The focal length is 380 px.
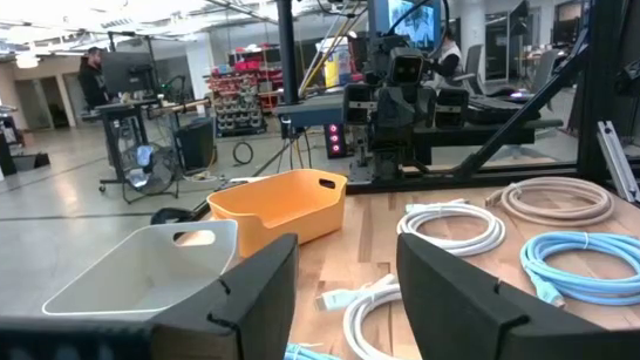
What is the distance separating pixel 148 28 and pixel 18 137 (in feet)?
7.011

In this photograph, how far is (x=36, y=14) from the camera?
4.224 meters

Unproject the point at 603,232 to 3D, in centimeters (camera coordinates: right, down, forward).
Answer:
(30.1, 5.6, 41.2)

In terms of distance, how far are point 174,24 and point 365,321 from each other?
16.126ft

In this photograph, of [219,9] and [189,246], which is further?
[219,9]

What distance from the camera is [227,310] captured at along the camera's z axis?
62mm

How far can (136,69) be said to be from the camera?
139.50 inches

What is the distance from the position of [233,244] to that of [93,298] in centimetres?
15.5

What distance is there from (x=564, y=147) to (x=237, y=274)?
2.461 feet

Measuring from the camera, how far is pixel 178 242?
499 millimetres

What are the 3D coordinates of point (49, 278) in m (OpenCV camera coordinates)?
(-1.566, 0.570, 2.111)

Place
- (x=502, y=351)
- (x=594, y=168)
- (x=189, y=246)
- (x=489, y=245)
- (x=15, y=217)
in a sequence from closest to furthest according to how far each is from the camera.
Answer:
(x=502, y=351) → (x=489, y=245) → (x=189, y=246) → (x=594, y=168) → (x=15, y=217)

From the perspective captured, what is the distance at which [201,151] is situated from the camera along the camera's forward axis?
141.32 inches

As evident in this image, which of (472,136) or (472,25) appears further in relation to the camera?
(472,25)

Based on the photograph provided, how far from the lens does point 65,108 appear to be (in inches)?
189.34

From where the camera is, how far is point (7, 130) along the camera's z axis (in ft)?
14.668

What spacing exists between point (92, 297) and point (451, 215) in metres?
0.424

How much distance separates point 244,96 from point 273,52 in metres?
0.655

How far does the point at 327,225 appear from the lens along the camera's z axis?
1.674 feet

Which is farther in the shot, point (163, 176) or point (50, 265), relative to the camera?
point (163, 176)

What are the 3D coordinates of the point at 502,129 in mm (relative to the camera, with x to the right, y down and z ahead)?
(311, -86, 661)

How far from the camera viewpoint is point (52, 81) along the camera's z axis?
470.7cm

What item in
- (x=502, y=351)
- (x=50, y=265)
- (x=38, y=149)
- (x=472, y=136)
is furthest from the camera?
(x=38, y=149)
